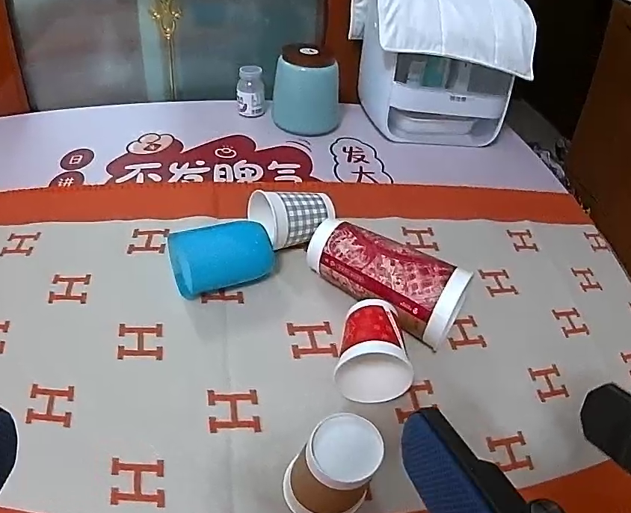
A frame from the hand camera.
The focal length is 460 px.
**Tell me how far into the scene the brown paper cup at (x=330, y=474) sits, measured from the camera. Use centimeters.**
29.4 cm or so.

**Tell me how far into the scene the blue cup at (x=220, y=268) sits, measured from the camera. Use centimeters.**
47.3 cm or so.

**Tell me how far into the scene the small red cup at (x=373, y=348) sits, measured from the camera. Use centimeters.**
39.2 cm or so.

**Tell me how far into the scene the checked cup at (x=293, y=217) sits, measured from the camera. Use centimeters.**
52.6 cm or so.

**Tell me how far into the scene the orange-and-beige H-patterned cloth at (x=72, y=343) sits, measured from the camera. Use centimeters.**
42.4 cm or so.

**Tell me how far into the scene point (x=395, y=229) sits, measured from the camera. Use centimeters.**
62.5 cm or so.

